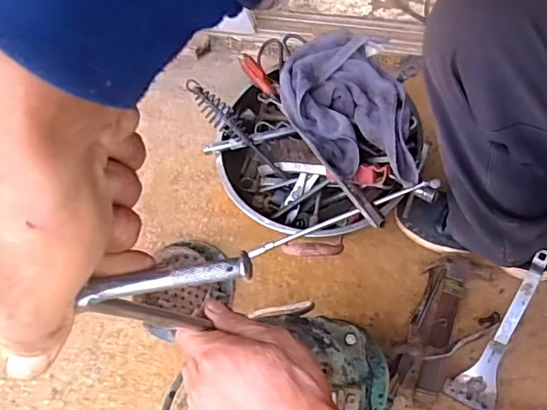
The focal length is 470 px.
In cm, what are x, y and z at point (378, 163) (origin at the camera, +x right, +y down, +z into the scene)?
(15.7, -6.2, 69.3)

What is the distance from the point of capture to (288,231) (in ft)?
2.37

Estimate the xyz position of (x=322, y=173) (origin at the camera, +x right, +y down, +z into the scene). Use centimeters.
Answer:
(7.9, -4.9, 75.7)

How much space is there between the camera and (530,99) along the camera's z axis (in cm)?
35.3

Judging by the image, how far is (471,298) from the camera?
30.75 inches

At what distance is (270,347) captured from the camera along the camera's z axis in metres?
0.35

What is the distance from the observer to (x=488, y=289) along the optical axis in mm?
778

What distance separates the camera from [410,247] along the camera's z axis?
0.83 meters

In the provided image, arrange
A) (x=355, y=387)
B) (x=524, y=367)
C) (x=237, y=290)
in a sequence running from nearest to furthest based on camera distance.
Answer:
(x=355, y=387), (x=524, y=367), (x=237, y=290)

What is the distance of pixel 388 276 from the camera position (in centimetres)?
82.8

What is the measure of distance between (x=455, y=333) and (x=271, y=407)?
1.762 feet

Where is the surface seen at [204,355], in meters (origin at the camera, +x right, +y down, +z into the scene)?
(-0.047, 0.106, 0.347)

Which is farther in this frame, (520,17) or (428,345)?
(428,345)

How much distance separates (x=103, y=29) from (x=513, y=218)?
57.8cm

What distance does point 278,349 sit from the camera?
0.35m

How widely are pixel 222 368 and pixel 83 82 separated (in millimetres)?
254

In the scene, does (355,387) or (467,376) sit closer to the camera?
(355,387)

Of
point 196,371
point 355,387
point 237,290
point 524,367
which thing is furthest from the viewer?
point 237,290

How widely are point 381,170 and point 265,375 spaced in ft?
1.38

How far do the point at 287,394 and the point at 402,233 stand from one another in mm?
559

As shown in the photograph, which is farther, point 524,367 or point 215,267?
point 524,367

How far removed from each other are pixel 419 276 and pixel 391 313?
0.08m

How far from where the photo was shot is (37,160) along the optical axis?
13.9 cm
